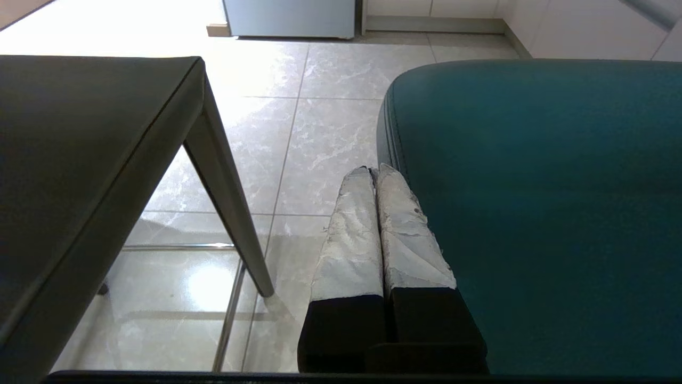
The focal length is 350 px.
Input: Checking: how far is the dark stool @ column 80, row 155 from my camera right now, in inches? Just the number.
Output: 10.4
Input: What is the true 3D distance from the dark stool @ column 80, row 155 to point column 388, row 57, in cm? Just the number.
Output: 149.9
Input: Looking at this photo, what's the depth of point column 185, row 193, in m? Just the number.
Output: 1.001
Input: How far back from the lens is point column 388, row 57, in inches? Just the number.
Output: 62.0
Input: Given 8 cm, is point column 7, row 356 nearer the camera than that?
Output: no
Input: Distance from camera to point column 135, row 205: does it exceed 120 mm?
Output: yes
